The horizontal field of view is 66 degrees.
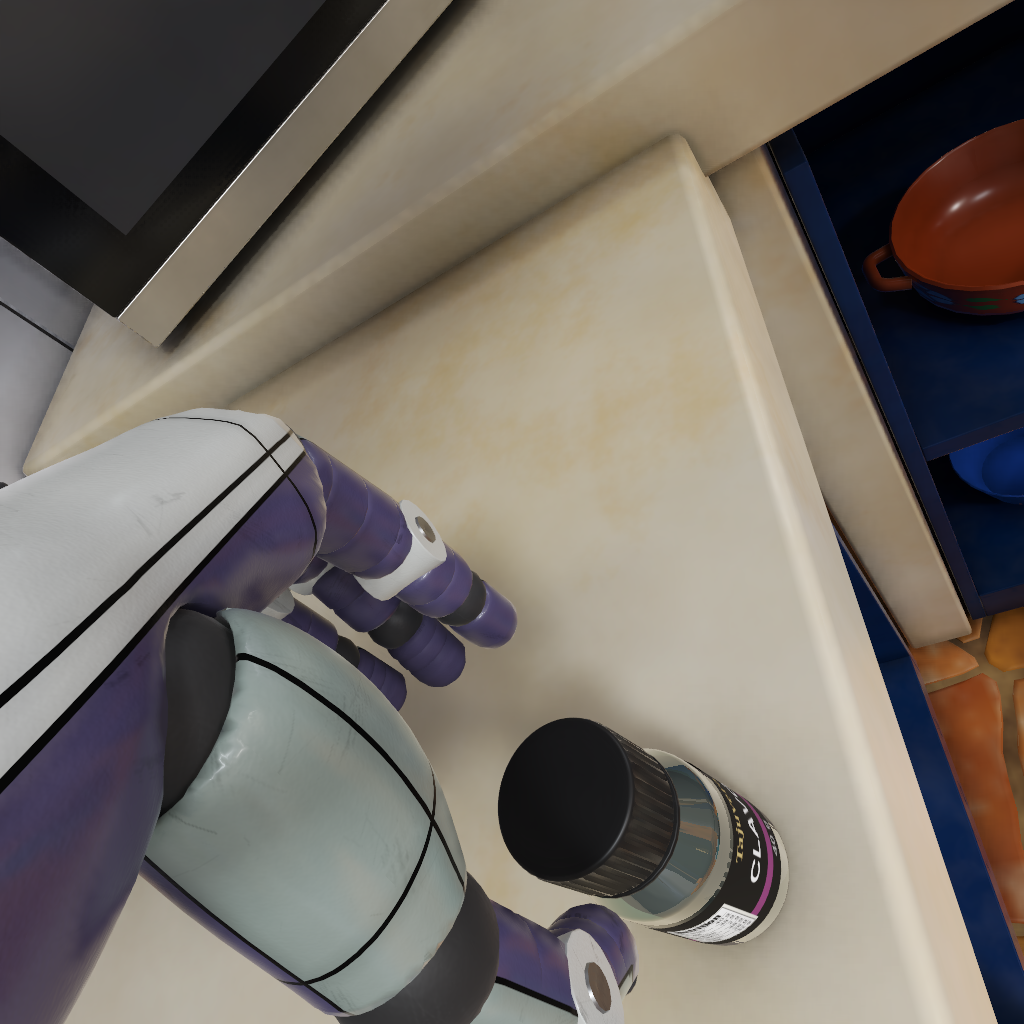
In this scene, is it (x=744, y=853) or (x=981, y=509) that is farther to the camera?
(x=981, y=509)

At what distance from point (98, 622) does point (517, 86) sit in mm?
519

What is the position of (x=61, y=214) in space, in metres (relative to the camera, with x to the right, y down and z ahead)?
(-0.306, -0.202, 0.537)

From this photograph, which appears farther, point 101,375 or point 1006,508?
point 1006,508

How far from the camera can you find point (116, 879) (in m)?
0.07

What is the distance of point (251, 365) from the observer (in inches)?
23.87

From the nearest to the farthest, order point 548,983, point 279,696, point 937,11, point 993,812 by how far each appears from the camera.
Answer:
point 279,696, point 548,983, point 937,11, point 993,812

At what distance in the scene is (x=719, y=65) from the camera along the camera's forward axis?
439 millimetres

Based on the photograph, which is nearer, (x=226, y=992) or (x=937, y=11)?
(x=226, y=992)

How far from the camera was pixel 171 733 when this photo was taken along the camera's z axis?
0.243 feet

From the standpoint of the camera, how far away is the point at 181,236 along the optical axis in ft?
1.91

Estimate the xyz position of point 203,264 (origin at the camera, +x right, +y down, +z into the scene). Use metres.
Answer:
(-0.233, -0.187, 0.597)

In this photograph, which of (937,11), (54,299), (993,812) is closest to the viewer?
(937,11)

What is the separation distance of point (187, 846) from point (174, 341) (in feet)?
2.07

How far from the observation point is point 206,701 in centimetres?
7.7

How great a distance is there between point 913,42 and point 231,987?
58.2 cm

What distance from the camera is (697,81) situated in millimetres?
446

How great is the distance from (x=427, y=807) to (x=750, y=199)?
0.54m

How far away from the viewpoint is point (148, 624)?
0.07 metres

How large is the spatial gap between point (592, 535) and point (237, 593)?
267 mm

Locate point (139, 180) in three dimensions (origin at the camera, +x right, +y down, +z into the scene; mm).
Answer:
(-260, -231, 552)

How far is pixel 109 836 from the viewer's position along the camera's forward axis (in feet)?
0.21

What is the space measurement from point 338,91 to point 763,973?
2.014ft
